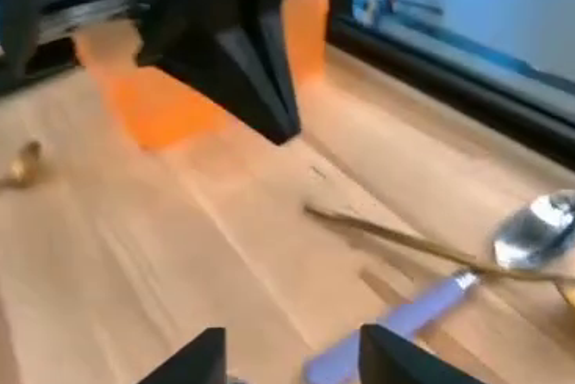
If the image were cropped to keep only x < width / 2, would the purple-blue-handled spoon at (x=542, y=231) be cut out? yes
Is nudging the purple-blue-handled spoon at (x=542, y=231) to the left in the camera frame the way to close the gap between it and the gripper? yes
